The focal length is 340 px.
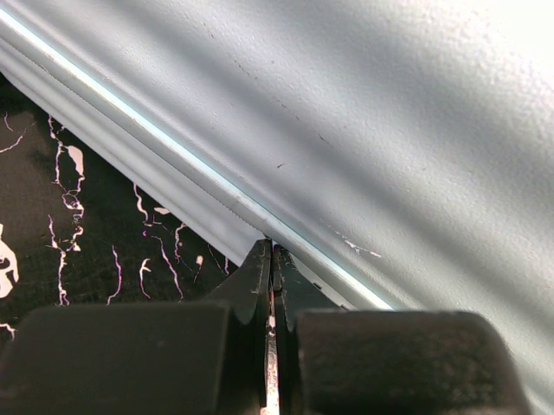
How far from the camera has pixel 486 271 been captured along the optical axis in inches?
4.02

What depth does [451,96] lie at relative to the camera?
90mm

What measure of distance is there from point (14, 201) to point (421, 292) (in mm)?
262

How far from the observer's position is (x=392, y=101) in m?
0.098

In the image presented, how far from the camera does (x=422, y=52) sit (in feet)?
0.290

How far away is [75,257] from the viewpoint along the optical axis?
0.752ft

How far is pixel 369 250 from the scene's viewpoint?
0.396ft

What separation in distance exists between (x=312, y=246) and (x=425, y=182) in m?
0.050

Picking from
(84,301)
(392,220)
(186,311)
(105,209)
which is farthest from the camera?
(105,209)

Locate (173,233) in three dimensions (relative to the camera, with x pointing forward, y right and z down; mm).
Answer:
(252, -78, 17)

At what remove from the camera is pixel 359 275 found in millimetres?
129

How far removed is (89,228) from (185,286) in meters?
0.080

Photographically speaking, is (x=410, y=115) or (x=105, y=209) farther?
(x=105, y=209)

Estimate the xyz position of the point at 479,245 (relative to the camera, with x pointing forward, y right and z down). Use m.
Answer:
(0.099, 0.060, 0.010)

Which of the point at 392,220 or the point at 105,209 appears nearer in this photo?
the point at 392,220

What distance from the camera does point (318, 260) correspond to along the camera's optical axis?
13.2 cm

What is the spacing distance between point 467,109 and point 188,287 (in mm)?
208
